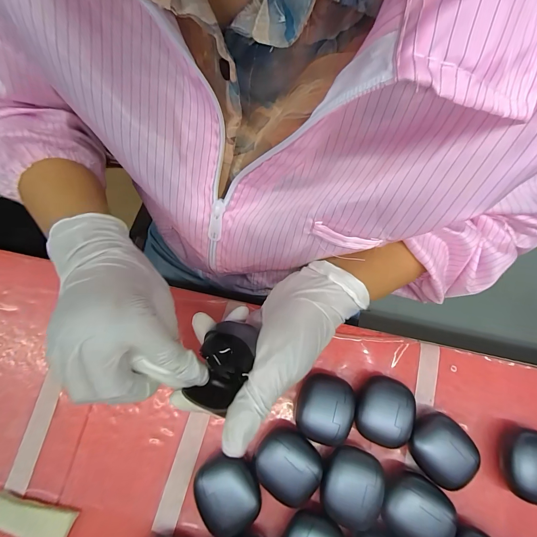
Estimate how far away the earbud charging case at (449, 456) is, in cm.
25.4
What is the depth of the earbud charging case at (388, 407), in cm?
26.2
